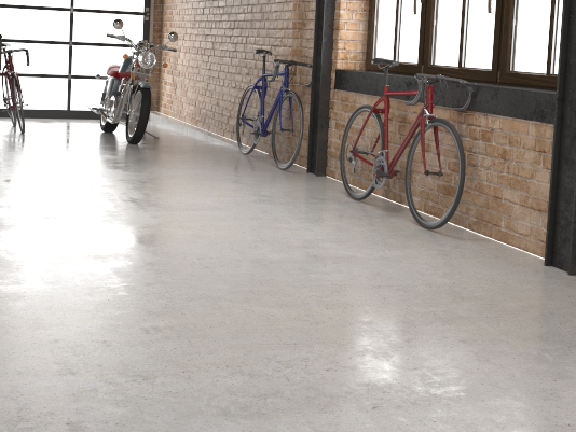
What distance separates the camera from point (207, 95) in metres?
11.5

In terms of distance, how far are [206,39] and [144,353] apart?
847 cm

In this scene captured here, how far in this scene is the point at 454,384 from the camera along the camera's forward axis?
3314 mm

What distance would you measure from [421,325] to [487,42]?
2.90m

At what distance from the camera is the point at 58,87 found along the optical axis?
1337 cm

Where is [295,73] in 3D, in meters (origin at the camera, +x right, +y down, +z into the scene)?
(0.07, -1.31, 8.74)

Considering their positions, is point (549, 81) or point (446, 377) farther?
point (549, 81)

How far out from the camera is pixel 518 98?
5474 millimetres

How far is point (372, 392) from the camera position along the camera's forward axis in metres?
3.19

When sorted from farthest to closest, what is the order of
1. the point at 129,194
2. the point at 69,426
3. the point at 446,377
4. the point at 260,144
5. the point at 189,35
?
the point at 189,35
the point at 260,144
the point at 129,194
the point at 446,377
the point at 69,426

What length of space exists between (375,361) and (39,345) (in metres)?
1.20

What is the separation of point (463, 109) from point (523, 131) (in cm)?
63

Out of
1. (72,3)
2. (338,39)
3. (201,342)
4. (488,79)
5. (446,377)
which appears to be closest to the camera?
(446,377)

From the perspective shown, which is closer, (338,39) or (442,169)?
(442,169)

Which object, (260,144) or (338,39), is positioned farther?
(260,144)

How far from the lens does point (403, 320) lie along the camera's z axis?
4023 mm

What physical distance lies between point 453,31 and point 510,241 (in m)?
1.77

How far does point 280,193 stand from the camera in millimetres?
7111

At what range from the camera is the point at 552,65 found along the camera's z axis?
5.62 metres

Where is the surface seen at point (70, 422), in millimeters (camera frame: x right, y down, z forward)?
(-627, 592, 2820)

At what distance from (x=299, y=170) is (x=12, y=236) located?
362 centimetres

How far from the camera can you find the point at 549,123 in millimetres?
5211

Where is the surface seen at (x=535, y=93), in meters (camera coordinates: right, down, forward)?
(1.38, -0.69, 5.32)
